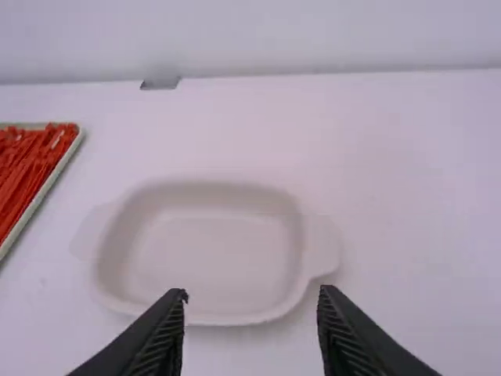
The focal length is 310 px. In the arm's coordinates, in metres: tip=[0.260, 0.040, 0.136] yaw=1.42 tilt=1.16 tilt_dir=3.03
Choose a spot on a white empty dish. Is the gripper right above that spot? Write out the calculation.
White empty dish: pixel (207, 246)
Where the gripper would land: below the picture
Gap right in the picture ≈ -0.061 m
Gap up in the picture ≈ 0.125 m
Picture right, in the arm's axes = (cos(yaw), sin(yaw)) = (cos(1.42), sin(1.42)) = (0.150, 0.989)
Picture up, in the arm's axes = (-sin(yaw), cos(yaw)) = (-0.989, 0.150)
Move = gap right × picture right + gap up × picture up = -0.061 × (0.150, 0.989) + 0.125 × (-0.989, 0.150) = (-0.133, -0.042) m
Goal = tip + move = (0.260, 0.040) + (-0.133, -0.042) = (0.127, -0.002) m
Length of the move = √((-0.133)² + (-0.042)²) = 0.139 m
Lined up (within 0.02 m)? 0.139 ≥ 0.02, so no
